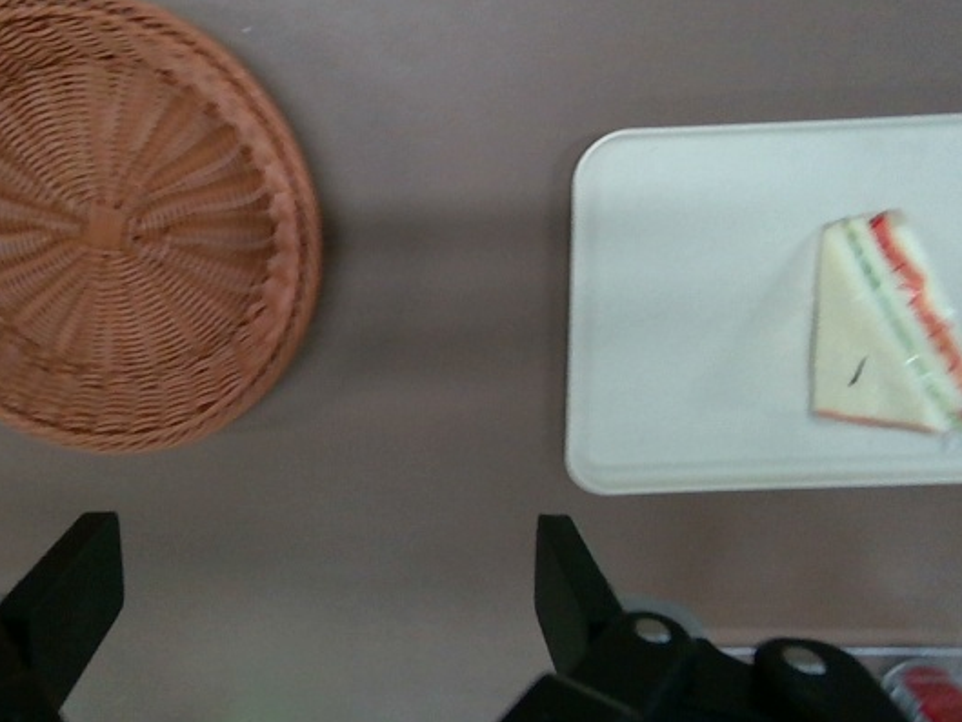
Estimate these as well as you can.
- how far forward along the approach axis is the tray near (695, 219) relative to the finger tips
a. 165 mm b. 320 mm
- b
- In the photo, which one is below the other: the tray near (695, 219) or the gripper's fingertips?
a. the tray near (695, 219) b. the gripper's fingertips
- b
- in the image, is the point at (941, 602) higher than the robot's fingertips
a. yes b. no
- b
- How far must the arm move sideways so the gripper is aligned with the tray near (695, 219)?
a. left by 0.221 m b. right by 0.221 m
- b
